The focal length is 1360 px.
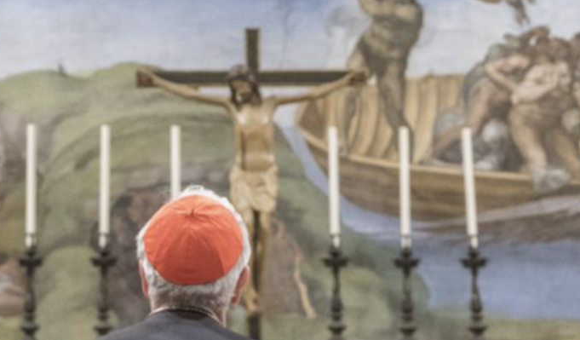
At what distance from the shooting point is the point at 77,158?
9601 millimetres

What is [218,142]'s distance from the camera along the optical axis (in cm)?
962

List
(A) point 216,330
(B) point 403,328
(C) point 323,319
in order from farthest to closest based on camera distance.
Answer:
(C) point 323,319 → (B) point 403,328 → (A) point 216,330

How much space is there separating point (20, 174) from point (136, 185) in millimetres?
824

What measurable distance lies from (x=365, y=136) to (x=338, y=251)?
2.65 m

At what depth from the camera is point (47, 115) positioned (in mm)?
9645

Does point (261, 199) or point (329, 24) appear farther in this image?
point (329, 24)

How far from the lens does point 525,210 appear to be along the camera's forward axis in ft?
31.1

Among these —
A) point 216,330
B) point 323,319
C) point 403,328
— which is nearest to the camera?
point 216,330

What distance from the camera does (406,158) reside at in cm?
790

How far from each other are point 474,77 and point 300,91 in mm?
1248

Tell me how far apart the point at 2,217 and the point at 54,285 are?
2.02ft

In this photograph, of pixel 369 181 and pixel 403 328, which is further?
pixel 369 181

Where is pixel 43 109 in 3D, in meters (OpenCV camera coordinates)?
(-1.75, -0.43, 9.65)

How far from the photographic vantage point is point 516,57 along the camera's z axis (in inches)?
383

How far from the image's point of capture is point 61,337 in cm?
927

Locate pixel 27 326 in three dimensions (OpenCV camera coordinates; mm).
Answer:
(-1362, 813, 7015)

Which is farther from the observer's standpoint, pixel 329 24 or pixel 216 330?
pixel 329 24

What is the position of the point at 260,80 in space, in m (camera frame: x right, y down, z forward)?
(-0.18, -0.53, 8.15)

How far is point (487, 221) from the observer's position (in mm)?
9461

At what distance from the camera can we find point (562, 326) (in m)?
9.22

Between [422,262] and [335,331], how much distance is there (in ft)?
8.06

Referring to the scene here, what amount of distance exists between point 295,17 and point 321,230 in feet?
5.20
